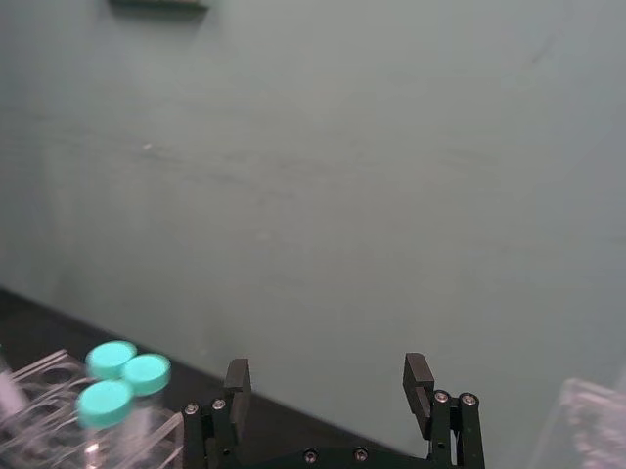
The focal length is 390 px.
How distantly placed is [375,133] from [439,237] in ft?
0.729

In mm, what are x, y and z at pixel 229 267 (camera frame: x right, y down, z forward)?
(-189, 73, 890)

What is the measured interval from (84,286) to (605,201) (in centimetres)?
123.8

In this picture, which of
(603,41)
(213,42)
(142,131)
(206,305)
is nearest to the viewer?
(603,41)

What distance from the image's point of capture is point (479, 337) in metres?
0.728

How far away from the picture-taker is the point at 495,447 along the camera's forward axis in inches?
31.15

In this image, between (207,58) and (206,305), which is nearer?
(207,58)

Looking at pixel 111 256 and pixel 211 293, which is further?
pixel 111 256

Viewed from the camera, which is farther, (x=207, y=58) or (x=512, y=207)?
(x=207, y=58)

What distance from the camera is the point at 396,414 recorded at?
85.2 centimetres

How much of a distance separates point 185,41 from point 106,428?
739 mm

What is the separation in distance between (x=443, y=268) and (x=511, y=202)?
0.163 meters

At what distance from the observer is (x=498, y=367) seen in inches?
28.86

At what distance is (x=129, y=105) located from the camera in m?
0.863

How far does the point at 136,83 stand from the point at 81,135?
0.727 feet

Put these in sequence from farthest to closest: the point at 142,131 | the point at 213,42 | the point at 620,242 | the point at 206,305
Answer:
the point at 206,305, the point at 142,131, the point at 213,42, the point at 620,242

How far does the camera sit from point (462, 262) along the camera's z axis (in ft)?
2.288

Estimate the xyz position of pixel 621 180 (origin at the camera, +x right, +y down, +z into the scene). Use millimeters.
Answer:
(468, -84, 576)

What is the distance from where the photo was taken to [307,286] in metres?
0.831

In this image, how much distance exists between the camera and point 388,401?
2.780 ft

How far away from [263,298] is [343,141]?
0.399 meters

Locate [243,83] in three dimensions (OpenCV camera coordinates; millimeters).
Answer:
(-134, -299, 753)

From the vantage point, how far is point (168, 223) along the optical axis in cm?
91.7
